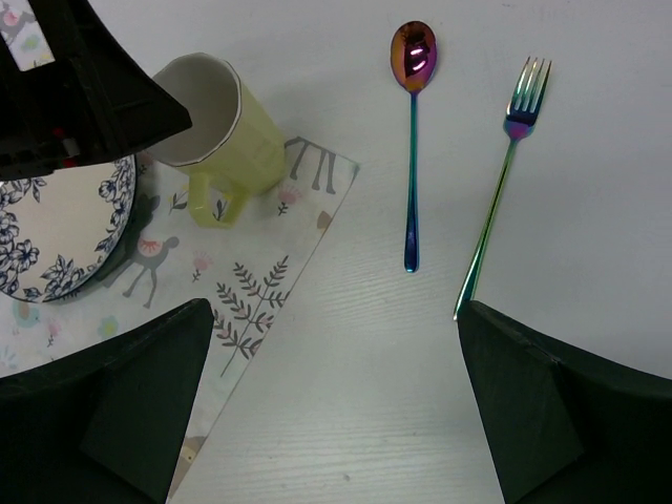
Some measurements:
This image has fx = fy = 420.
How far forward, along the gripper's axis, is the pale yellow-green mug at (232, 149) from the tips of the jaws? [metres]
0.149 metres
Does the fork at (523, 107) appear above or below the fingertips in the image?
above
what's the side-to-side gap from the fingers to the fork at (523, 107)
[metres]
right: 0.148 metres
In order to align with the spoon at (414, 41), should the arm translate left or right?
right
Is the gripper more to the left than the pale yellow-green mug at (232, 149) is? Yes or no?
no
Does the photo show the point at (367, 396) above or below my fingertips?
below
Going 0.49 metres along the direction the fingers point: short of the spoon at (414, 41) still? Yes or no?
no
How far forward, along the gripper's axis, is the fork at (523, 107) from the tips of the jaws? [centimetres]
21.5 centimetres
